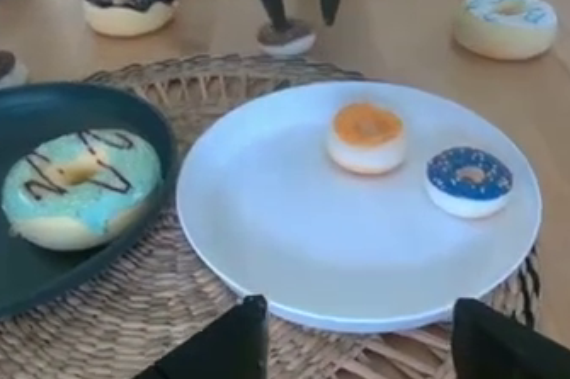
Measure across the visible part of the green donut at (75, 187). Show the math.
Physical size ≈ 8.1 cm
Edges: (6, 215), (161, 163)
Size in the image = √((161 - 6)² + (215 - 163)²) = 163 px
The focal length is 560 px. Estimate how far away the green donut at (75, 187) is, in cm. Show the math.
Depth = focal length · physical size / size in the image = 560 · 8.1 / 163 = 27.8 cm
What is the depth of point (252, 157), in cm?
33.8
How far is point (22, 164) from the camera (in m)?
0.294
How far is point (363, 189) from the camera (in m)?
0.327
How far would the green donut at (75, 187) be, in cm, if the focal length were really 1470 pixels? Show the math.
Depth = focal length · physical size / size in the image = 1470 · 8.1 / 163 = 73.0 cm
